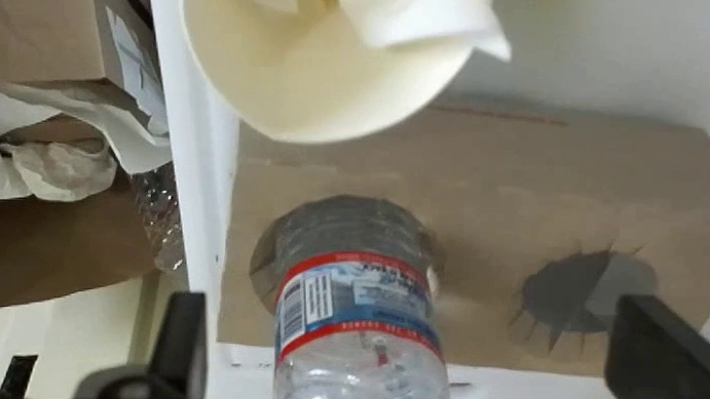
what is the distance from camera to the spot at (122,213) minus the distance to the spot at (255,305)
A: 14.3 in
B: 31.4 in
A
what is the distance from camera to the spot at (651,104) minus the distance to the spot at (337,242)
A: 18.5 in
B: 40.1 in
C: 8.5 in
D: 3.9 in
D
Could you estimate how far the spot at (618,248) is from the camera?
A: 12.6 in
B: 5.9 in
A
